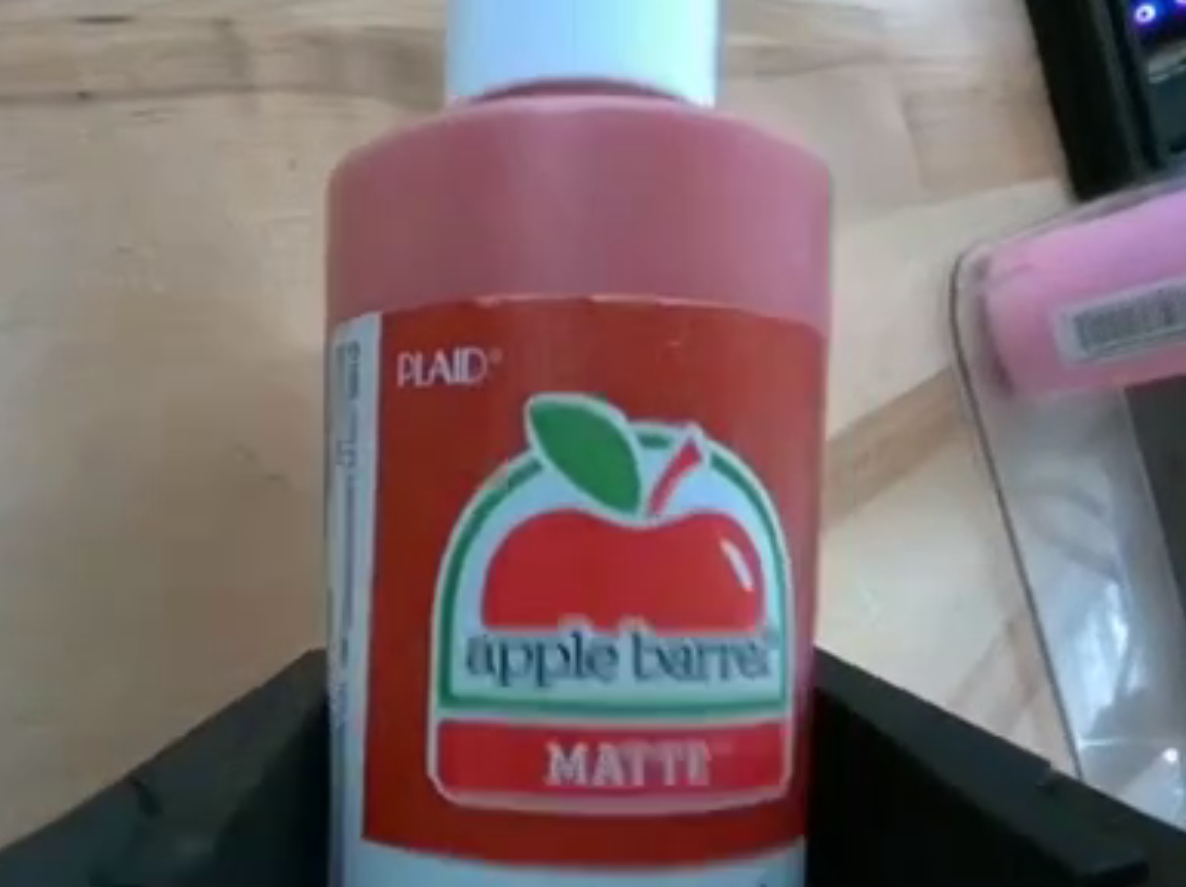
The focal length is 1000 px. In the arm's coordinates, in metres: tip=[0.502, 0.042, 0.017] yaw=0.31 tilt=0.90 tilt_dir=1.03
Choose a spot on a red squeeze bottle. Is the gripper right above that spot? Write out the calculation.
Red squeeze bottle: at (586, 565)
Where the gripper would land: (371, 689)
Gap right in the picture ≈ -0.027 m, after correcting for the viewing angle (in raw pixels, the point is right of the landing spot)
Gap up in the picture ≈ 0.008 m
Picture right, in the arm's axes = (cos(yaw), sin(yaw)) = (cos(0.31), sin(0.31)) = (0.952, 0.305)
Picture up, in the arm's axes = (-sin(yaw), cos(yaw)) = (-0.305, 0.952)
Move = gap right * picture right + gap up * picture up = -0.027 * (0.952, 0.305) + 0.008 * (-0.305, 0.952) = (-0.028, -0.001) m
Target = tip + move = (0.502, 0.042) + (-0.028, -0.001) = (0.474, 0.041) m
Distance to move = sqrt((-0.028)^2 + (-0.001)^2) = 0.028 m
Lined up (within 0.02 m)? 0.028 >= 0.02, so no
